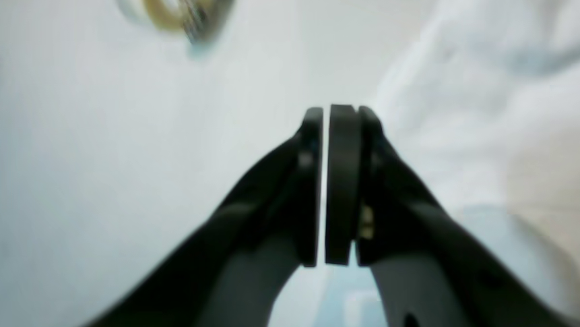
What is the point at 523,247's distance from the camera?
0.139 m

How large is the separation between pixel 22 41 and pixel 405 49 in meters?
0.583

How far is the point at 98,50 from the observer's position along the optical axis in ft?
1.371

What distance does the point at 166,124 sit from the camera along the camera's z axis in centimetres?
31.2

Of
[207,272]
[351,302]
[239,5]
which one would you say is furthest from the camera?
[239,5]

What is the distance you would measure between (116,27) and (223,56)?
187 mm

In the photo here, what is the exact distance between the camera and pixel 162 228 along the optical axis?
11.17 inches

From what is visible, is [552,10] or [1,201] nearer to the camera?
[552,10]

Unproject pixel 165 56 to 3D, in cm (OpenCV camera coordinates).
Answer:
(-10.7, -9.4, 33.8)

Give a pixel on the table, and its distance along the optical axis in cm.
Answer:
(106, 149), 36.1 cm

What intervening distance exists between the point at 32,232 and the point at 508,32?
45.9cm

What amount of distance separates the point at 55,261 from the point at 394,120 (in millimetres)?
345

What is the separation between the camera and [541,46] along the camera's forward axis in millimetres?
150

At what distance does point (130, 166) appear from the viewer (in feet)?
1.081

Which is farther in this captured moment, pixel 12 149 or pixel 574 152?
pixel 12 149

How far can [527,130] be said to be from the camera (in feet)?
0.485

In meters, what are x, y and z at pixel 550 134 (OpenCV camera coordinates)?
(0.111, -0.012, 0.141)

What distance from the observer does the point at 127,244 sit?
306 millimetres
